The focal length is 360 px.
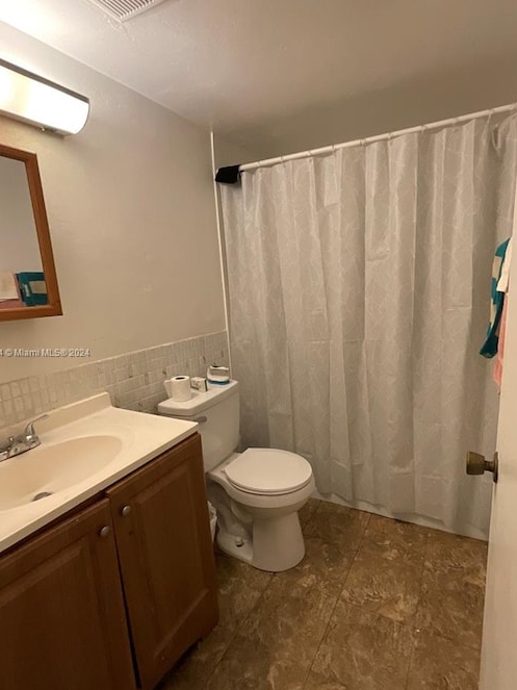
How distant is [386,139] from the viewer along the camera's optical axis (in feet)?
5.24

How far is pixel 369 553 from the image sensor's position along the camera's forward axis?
1666 millimetres

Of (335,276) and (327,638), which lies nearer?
(327,638)

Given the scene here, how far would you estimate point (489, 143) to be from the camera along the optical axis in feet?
4.59

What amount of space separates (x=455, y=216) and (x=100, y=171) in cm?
148

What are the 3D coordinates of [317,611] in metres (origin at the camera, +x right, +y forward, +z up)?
(0.24, 1.40, -1.08)

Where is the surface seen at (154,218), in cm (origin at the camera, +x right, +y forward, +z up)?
(-48, 173, 59)

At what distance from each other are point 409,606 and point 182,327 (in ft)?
5.29

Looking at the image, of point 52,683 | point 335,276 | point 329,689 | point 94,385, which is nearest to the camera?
point 52,683

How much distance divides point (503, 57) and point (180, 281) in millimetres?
1681

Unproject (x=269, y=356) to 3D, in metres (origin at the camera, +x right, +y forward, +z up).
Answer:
(0.08, 2.11, -0.07)

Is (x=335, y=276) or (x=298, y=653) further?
(x=335, y=276)

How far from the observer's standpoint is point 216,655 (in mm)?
1282

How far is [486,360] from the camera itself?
1529 mm

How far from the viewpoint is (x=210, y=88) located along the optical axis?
160 centimetres

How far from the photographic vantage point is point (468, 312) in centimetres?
151

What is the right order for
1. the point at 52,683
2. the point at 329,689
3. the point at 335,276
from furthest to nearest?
the point at 335,276 > the point at 329,689 > the point at 52,683

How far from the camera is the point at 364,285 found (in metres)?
1.77

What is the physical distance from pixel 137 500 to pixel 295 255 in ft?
4.55

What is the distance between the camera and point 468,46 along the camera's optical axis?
131cm

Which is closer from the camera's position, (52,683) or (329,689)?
(52,683)

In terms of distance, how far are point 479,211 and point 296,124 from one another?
42.0 inches

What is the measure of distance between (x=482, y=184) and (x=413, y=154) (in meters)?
0.32
